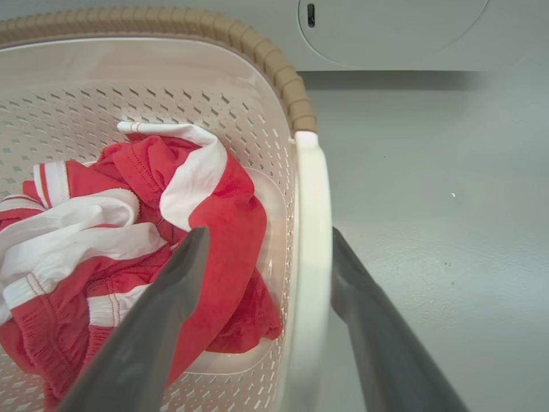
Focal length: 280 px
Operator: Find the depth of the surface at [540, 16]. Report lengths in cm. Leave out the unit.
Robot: 18.5
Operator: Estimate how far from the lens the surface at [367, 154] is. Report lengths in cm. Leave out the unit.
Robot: 22.3
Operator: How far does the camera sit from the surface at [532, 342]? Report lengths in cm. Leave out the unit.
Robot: 17.1
